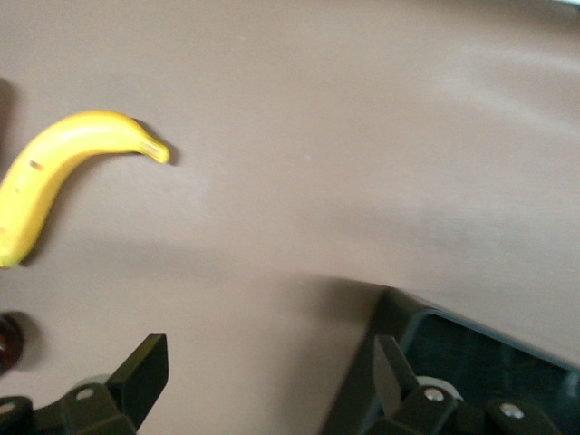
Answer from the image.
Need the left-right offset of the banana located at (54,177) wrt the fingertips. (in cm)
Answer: left by 20.4
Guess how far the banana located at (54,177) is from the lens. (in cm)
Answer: 31.2
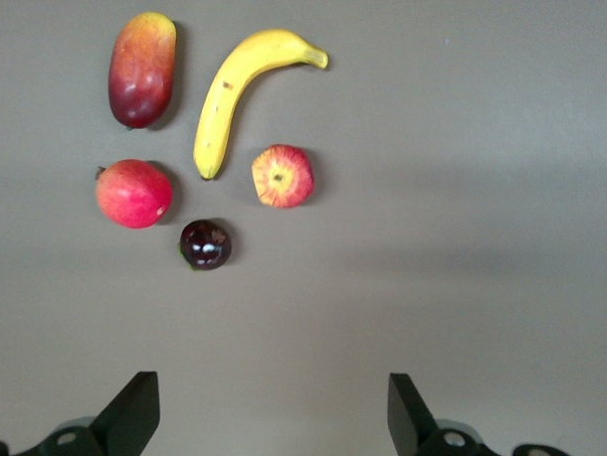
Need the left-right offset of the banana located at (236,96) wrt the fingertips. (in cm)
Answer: left by 5.6
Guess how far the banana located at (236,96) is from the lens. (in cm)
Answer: 41.9
